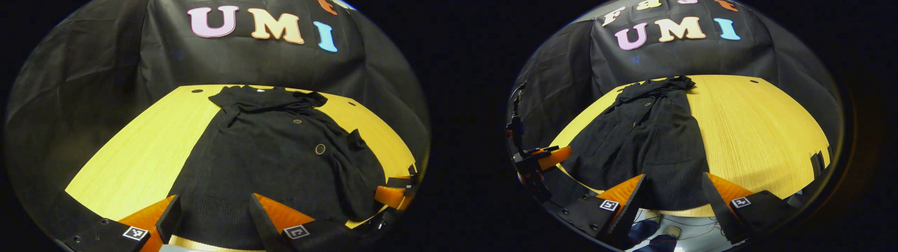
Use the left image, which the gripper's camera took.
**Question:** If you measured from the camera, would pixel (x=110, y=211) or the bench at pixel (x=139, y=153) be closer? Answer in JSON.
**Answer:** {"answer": "pixel (x=110, y=211)"}

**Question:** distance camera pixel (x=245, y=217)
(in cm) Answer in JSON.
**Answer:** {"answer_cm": 12.5}

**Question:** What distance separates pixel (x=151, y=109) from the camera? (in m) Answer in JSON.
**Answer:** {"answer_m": 0.427}

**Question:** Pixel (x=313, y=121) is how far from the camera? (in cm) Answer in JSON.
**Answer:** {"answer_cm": 28.3}

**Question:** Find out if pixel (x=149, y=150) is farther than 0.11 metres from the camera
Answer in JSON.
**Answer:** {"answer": true}

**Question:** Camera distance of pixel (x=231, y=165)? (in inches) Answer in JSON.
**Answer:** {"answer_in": 8.0}

